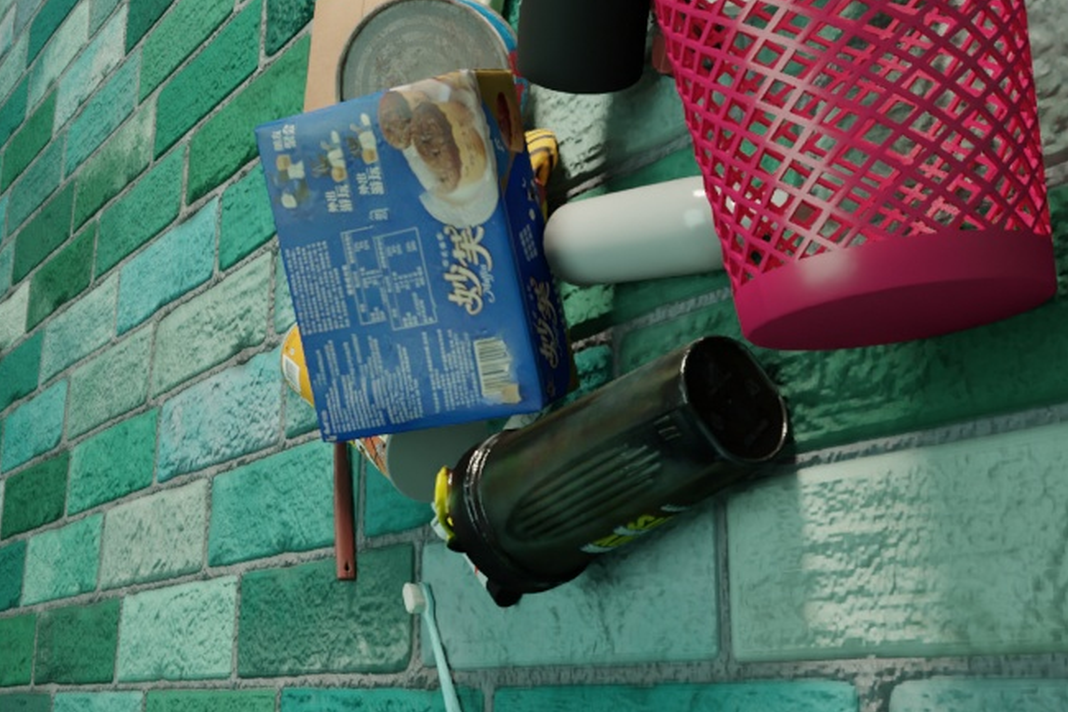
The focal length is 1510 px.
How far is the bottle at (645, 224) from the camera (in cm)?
82.7
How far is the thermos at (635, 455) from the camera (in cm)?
82.5
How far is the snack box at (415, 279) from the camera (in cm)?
92.6
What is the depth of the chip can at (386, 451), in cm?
109.3
